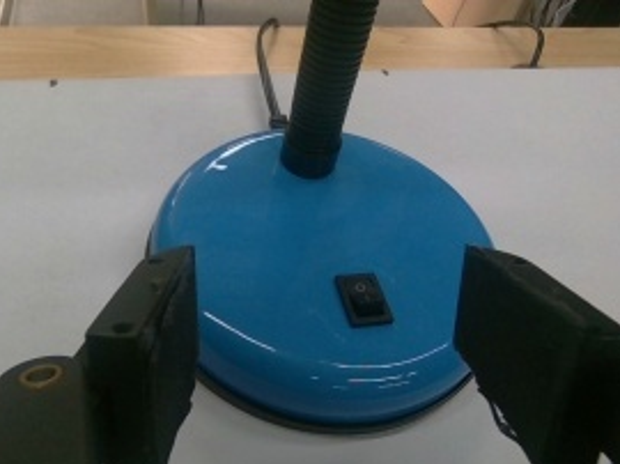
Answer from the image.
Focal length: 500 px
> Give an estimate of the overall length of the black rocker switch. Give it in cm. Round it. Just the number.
2
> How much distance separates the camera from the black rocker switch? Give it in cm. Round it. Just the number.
17
